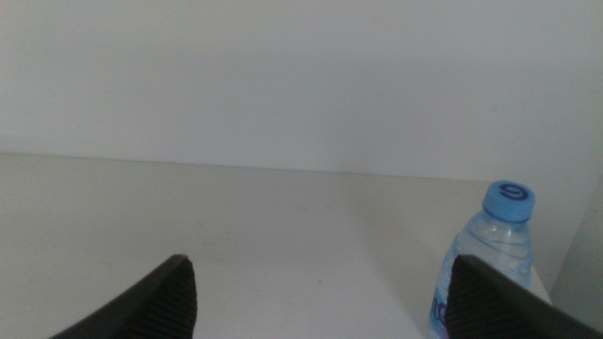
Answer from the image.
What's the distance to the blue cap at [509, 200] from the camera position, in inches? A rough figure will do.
11 in
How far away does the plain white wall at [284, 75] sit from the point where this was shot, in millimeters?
550 mm
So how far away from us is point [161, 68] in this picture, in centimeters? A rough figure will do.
56 cm
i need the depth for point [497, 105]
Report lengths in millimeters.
545 mm
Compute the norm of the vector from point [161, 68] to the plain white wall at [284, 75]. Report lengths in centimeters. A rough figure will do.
16 cm
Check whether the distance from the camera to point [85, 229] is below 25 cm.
no
